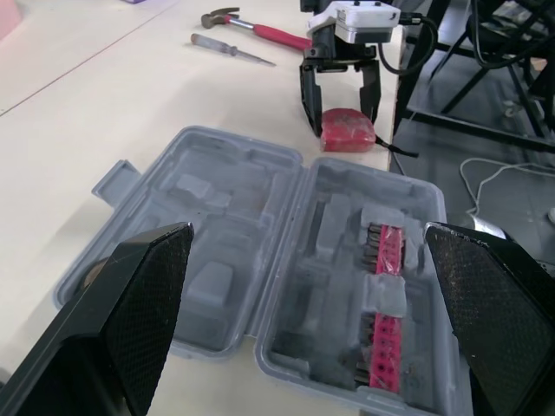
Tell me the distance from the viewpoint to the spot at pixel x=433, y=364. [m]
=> about 0.214 m
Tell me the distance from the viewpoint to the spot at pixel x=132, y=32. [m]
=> about 0.485 m
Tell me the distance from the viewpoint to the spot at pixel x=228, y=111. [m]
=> about 0.378 m
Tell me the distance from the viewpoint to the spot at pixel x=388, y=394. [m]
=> about 0.184 m
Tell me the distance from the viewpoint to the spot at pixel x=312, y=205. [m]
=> about 0.279 m
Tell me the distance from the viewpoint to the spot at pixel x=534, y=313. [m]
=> about 0.059 m
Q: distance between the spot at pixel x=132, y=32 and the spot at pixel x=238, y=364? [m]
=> about 0.482 m
